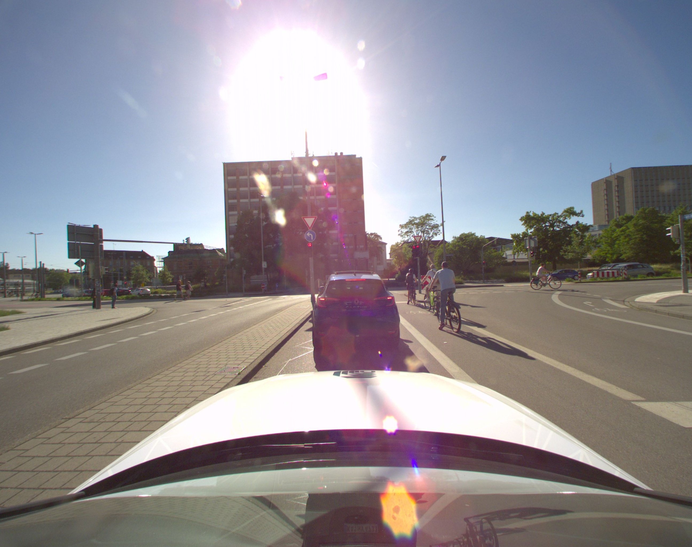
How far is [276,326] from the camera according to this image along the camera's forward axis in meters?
7.10

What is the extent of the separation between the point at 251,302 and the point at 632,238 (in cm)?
6549

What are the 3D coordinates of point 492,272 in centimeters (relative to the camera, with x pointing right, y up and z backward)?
(2493, -5, -4571)

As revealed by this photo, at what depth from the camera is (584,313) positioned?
28.5ft

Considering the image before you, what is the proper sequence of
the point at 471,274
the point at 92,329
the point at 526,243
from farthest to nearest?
1. the point at 471,274
2. the point at 526,243
3. the point at 92,329

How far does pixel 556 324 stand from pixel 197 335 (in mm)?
9953

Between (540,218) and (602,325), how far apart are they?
1851 inches

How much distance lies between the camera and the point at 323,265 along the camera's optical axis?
181 feet

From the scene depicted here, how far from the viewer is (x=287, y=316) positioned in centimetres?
875

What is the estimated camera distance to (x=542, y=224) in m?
46.7

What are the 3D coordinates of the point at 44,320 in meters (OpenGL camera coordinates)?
(-15.61, -2.46, -13.18)

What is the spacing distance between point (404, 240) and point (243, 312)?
6236 cm

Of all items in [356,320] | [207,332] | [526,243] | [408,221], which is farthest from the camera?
[408,221]

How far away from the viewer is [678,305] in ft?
29.4

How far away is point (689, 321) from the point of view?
283 inches

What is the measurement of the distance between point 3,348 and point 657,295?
22.9 m

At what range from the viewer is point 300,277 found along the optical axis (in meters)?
57.3

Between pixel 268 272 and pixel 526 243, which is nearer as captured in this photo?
pixel 526 243

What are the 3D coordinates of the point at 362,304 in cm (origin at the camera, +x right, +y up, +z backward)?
(22, -61, -499)

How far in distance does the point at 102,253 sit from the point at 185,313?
527 inches

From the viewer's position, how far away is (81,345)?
674cm

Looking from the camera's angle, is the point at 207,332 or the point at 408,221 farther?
the point at 408,221

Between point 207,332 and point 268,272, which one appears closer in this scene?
point 207,332
